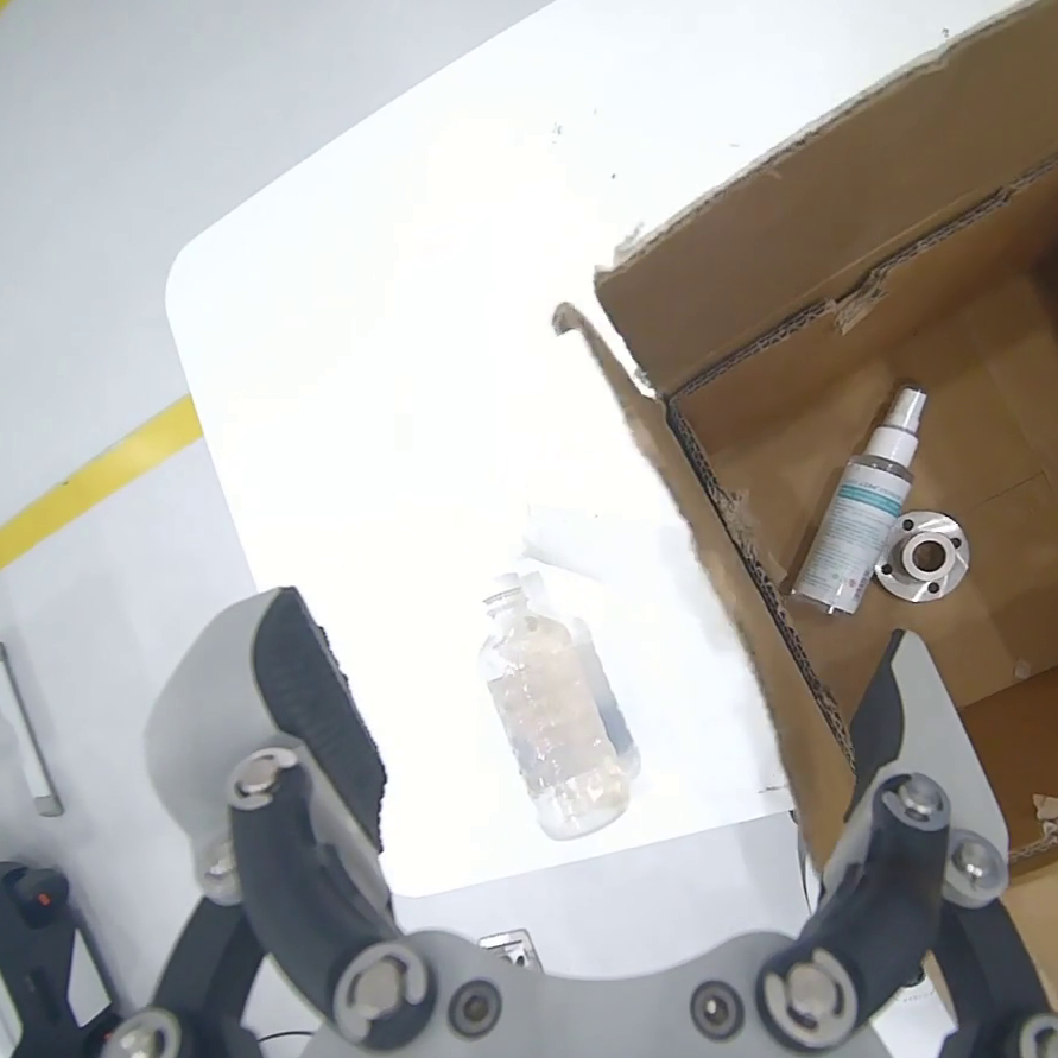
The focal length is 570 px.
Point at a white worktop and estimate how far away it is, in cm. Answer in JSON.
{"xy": [396, 391], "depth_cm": 40.7}
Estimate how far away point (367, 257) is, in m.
0.399
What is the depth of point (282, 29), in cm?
106.2
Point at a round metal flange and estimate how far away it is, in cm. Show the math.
Pixel: (924, 553)
Opposite edges: (906, 601), (947, 516)
Size in pixels = √((947 - 906)² + (601 - 516)²) = 94 px
Actual size ≈ 5.7 cm
Depth = focal length · actual size / size in pixels = 570 · 5.7 / 94 = 34.6 cm
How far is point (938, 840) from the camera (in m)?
0.080
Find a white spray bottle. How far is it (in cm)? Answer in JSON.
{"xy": [867, 511], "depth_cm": 33.3}
